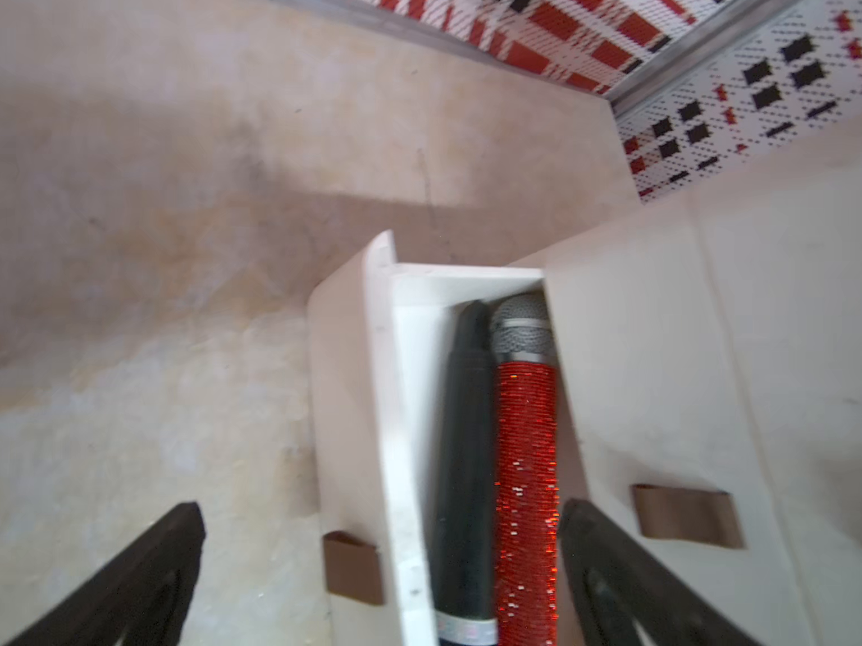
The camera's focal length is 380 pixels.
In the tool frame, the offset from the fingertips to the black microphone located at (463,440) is 4.9 centimeters right, 8.1 centimeters down and 10.6 centimeters forward.
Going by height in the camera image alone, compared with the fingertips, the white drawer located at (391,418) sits higher.
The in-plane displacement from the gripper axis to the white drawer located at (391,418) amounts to 0.4 centimeters right and 2.1 centimeters down.
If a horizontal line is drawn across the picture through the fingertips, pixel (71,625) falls below it.
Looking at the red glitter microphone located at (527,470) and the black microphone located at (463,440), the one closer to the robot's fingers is the black microphone.
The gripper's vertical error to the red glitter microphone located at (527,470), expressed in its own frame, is 9.7 centimeters down.
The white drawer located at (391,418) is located 6.2 centimeters from the end effector's fingertips.
